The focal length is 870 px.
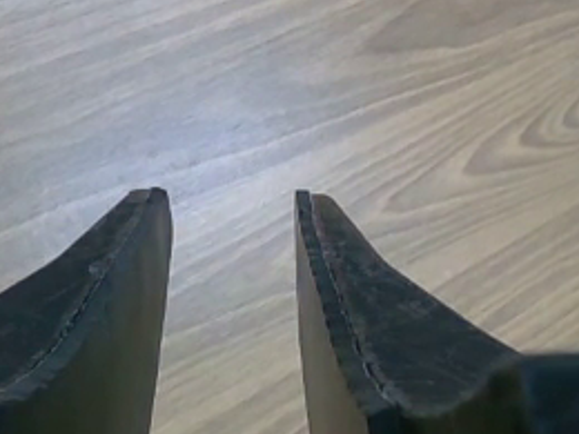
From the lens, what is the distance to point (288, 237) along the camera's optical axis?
33.4 cm

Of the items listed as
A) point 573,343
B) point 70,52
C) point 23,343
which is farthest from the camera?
point 573,343

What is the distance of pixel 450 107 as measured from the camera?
14.46 inches

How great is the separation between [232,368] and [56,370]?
0.851ft

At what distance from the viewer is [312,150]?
332 millimetres

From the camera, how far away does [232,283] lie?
324 millimetres

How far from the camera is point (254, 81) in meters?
0.313

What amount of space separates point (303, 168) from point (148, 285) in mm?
212

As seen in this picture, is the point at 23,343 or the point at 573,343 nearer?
the point at 23,343

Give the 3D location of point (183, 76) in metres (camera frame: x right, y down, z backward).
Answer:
(-0.037, -0.049, -0.296)

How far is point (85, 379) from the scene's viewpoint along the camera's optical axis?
3.22 inches

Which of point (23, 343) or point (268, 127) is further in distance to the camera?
point (268, 127)

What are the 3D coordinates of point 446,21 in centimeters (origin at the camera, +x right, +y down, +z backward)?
(6.5, -8.2, -35.8)

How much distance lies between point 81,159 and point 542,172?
22.2 cm

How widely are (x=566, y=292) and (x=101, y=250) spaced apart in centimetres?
35.7

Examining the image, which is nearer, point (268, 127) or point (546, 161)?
point (268, 127)

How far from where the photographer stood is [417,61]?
0.353 metres

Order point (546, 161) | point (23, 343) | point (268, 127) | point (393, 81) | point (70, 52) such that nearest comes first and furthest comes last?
point (23, 343)
point (70, 52)
point (268, 127)
point (393, 81)
point (546, 161)

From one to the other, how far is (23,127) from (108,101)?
0.029 metres

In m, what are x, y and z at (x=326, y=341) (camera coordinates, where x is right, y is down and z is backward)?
(0.003, 0.012, -0.087)

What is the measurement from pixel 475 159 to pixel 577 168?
69 millimetres

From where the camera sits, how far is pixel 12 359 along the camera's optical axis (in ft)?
0.258

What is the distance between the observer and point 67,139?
278 millimetres
